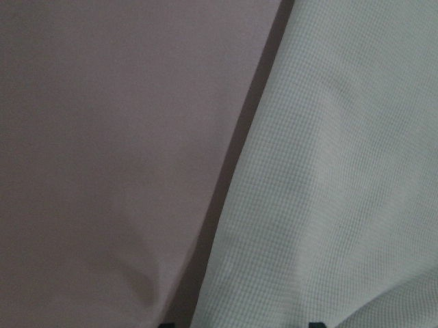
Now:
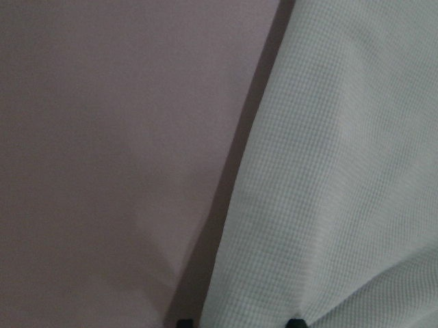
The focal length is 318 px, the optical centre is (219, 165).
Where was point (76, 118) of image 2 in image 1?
[69, 162]
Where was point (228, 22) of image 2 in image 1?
[214, 71]
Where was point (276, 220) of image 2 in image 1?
[256, 258]
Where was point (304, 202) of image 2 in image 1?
[282, 241]
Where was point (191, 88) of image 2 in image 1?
[178, 132]
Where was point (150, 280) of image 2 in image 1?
[137, 314]
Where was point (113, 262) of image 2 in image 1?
[101, 297]
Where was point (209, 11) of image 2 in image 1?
[197, 62]
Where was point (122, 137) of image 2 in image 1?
[113, 178]
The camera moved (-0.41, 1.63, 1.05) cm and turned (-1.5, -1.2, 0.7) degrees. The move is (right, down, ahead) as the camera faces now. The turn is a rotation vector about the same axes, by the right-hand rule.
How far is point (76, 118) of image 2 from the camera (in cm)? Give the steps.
Match in image 1: (69, 162)
Lens distortion: small
With the camera's turn undone = (69, 162) rotated by (1.5, 1.2, -0.7) degrees = (77, 156)
Parallax in y = 156 - 118 = 38 px
Pixels from centre = 156 - 165 = -9 px
Depth = (focal length × move down - pixels from centre × move ahead) / parallax = (318 × 1.63 - (-9) × 1.05) / 38 = (518.34 - (-9.45)) / 38 = 527.79 / 38 = 13.9 cm
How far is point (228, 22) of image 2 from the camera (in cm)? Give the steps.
Match in image 1: (214, 71)
Lens distortion: small
With the camera's turn undone = (214, 71) rotated by (1.5, 1.2, -0.7) degrees = (219, 62)
Parallax in y = 62 - 22 = 40 px
Pixels from centre = 62 - 165 = -103 px
Depth = (focal length × move down - pixels from centre × move ahead) / parallax = (318 × 1.63 - (-103) × 1.05) / 40 = (518.34 - (-108.15)) / 40 = 626.49 / 40 = 15.7 cm
